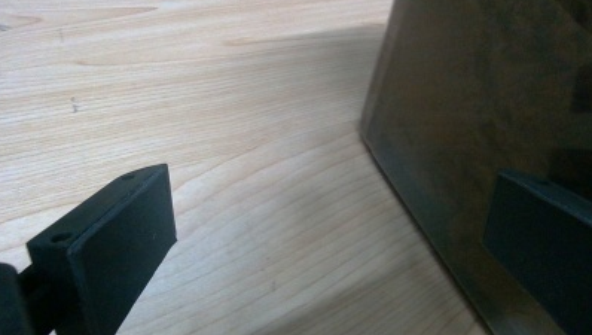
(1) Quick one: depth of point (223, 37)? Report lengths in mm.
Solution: around 229 millimetres
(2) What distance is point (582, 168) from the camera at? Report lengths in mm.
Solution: around 75 millimetres
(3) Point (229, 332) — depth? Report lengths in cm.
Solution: around 12.3 centimetres
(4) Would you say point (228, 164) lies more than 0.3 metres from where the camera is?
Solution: no
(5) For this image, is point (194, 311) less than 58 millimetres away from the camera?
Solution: no
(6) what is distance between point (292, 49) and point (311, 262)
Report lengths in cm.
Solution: around 15.5 centimetres
